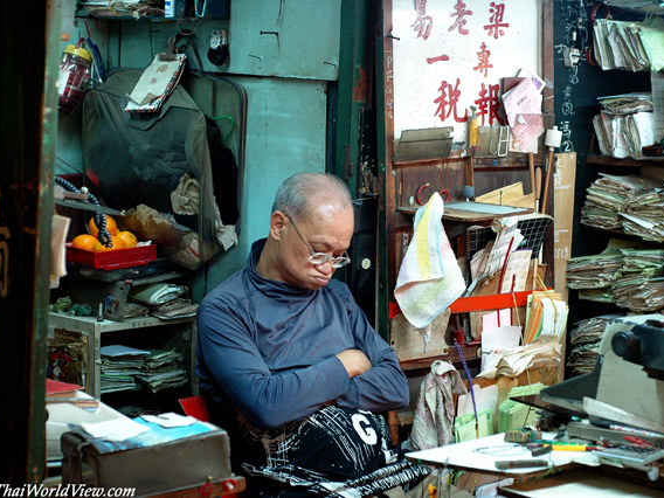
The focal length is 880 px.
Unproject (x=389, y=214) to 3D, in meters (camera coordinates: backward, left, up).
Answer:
(-4.17, -0.27, 0.16)

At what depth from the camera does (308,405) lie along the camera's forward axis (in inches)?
125

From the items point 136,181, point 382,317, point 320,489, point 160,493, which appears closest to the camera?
point 160,493

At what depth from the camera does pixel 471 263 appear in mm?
4413

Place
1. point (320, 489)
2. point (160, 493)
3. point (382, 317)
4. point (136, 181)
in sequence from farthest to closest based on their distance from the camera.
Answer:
point (136, 181), point (382, 317), point (320, 489), point (160, 493)

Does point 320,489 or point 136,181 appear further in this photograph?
point 136,181

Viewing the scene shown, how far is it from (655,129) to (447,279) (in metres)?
2.00

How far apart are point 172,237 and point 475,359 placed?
1.94 metres

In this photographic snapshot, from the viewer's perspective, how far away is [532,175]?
15.4 ft

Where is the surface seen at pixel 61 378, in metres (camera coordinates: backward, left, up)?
(-4.95, 1.52, -0.72)

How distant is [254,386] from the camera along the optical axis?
3.12m

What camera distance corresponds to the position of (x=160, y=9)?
5.38m

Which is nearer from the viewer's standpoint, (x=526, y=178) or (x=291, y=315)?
(x=291, y=315)

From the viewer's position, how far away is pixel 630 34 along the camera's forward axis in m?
5.21

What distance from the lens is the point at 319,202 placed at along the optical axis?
3450mm

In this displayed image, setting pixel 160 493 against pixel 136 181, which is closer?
pixel 160 493

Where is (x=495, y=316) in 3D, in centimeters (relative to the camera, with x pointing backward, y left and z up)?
(-455, -84, -35)

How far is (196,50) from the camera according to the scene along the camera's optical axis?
545 cm

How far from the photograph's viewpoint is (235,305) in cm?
336

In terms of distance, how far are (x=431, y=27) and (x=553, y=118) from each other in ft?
3.06

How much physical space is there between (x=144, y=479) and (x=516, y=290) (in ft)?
9.62

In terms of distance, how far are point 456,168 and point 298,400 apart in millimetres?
1767

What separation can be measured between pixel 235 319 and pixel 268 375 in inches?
10.3
